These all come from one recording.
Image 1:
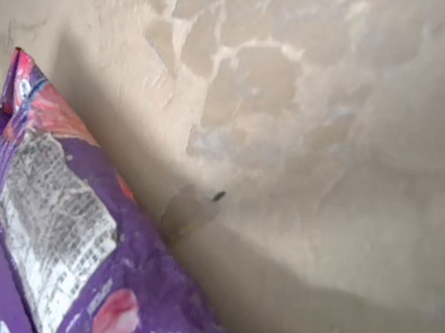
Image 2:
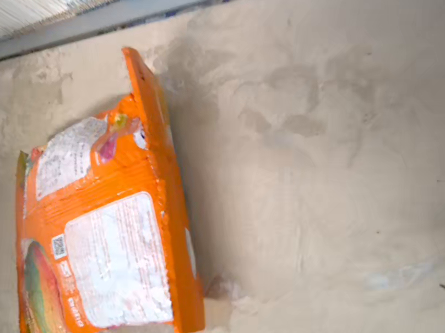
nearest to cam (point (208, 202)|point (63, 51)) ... point (208, 202)
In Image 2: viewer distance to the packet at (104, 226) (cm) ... 18.4
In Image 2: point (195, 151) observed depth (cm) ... 20.5
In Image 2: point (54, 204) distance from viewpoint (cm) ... 20.7
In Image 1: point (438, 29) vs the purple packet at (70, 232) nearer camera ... point (438, 29)
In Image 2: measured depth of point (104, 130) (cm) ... 20.5
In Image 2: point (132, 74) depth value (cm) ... 18.9
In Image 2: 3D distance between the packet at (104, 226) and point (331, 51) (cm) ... 13.3
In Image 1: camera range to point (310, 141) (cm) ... 9.1
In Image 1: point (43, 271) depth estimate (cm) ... 10.2
